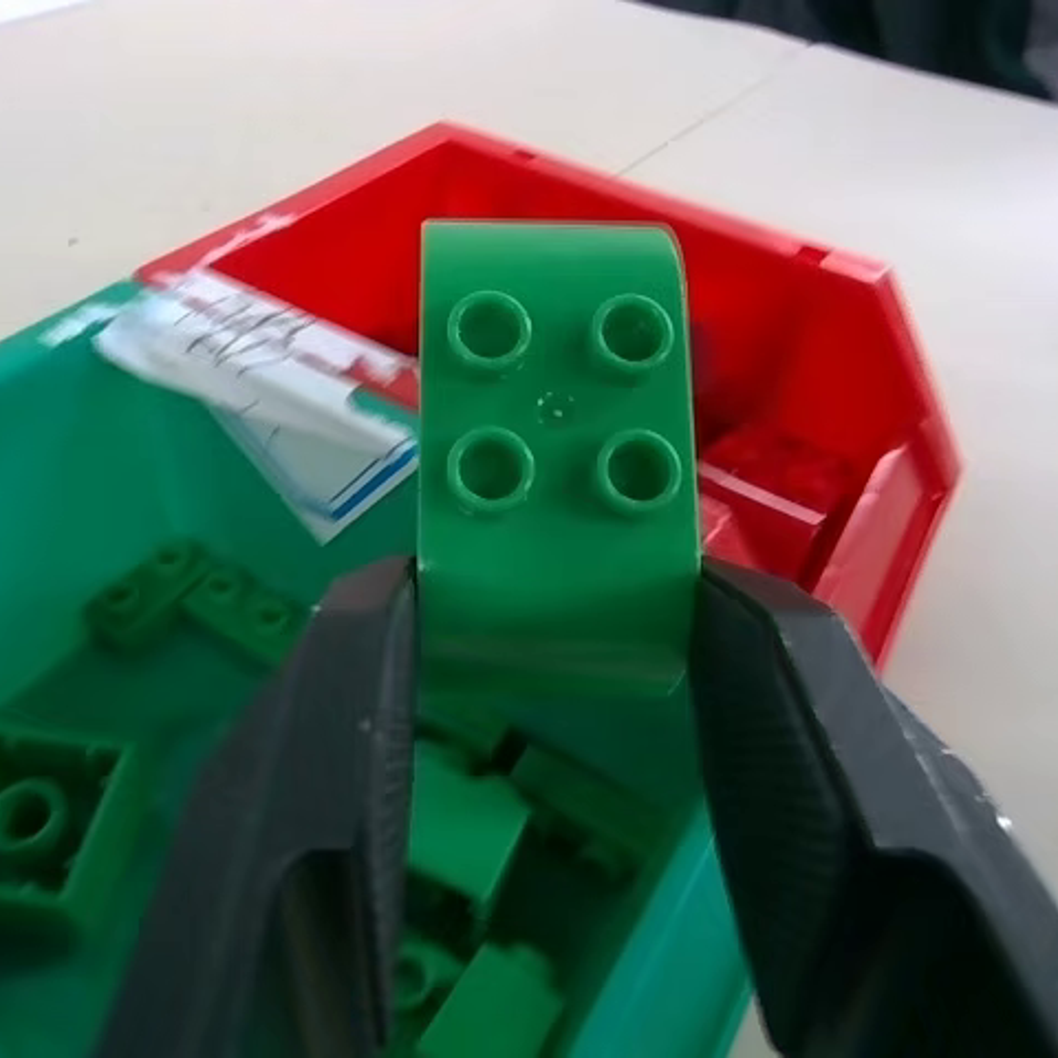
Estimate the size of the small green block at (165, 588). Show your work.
Real span: about 3.1 cm
Edge pixels: (98, 638), (209, 557)
Span in the image = sqrt((209 - 98)^2 + (638 - 557)^2) = 137 px
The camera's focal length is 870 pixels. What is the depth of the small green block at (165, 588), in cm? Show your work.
Depth = focal length * real span / span in the image = 870 * 3.1 / 137 = 19.7 cm
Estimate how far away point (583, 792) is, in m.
0.17
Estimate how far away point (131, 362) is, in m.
0.18
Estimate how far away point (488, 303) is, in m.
0.10
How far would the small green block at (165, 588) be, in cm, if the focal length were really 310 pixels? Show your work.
Depth = focal length * real span / span in the image = 310 * 3.1 / 137 = 7.0 cm
